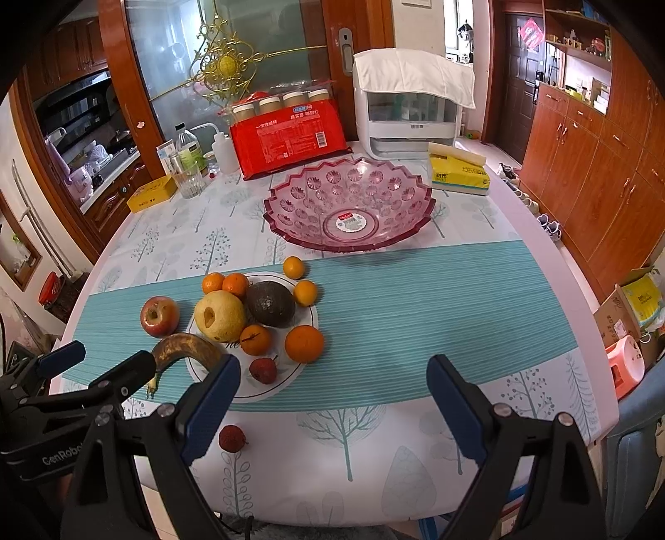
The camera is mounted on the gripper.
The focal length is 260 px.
How far is the surface at (424, 154) away from the surface at (461, 314) (centimeters)? Roughly is fine.
48

I'd like the distance from the camera to the surface at (461, 314). (Unit: centimeters) Roughly is fine.
31

What's the distance to the surface at (440, 134) from the camera position (centimeters)? Roughly is fine.
52

Could you estimate how far the surface at (167, 388) is from the camera (centimeters)? Roughly is fine.
28

Which one is more distant from the lens: the surface at (424, 154) or the surface at (248, 490)?
surface at (424, 154)

distance camera the surface at (270, 456)
(Unit: centimeters) Roughly is fine.
23

Not the pixel distance, the real one: how far is the surface at (270, 456) from the surface at (129, 297) (centimeters)? Roughly is fine.
42

